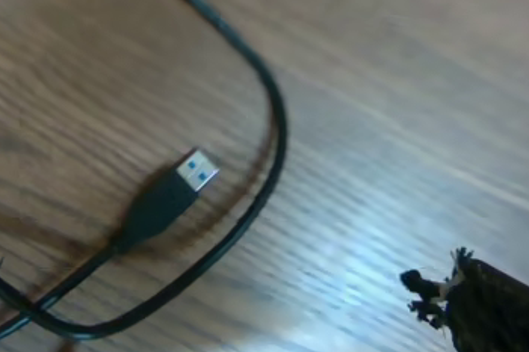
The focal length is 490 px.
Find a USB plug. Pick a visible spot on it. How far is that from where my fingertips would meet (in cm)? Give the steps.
Where the fingertips would meet: at (213, 280), depth ~ 9.5 cm
USB plug: at (171, 194), depth ~ 19.5 cm
Forward = object depth - fingertip depth = 19.5 - 9.5 = 10.0 cm
Right of the fingertips ~ -1.7 cm
Down from the fingertips ~ 0.1 cm
Distance = sqrt(forward**2 + right**2 + down**2) = sqrt(10.0**2 + (-1.7)**2 + 0.1**2) = 10.1 cm
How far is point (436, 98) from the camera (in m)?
0.212
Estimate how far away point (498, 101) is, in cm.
21.4
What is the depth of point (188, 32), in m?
0.207
